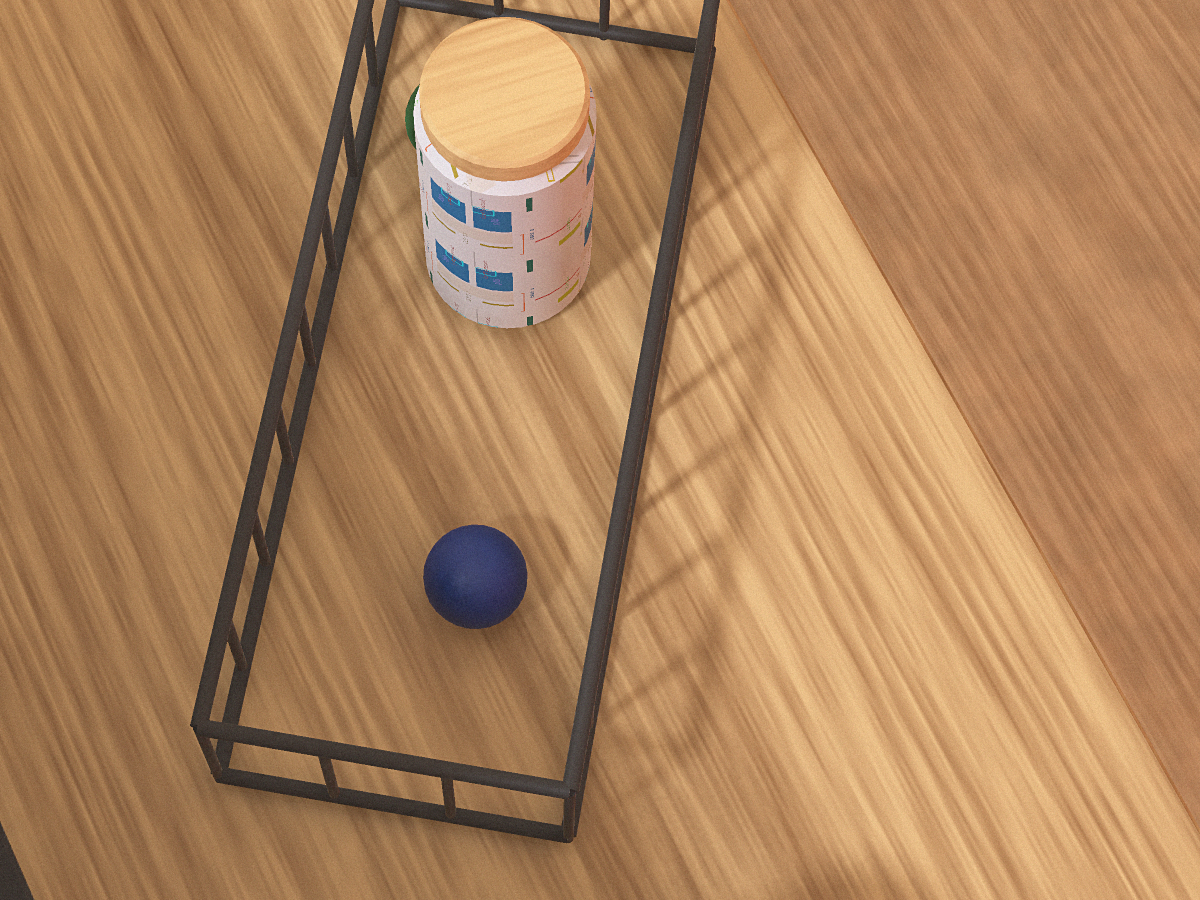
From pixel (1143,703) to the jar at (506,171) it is 109.0 cm.
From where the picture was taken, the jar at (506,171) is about 107.9 cm away.
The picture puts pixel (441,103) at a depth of 108.4 cm.
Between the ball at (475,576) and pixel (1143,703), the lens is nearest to the ball at (475,576).
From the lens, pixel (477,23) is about 109.7 cm away.
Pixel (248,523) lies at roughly 110.0 cm from the camera.
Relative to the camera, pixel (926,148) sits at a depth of 219.7 cm.
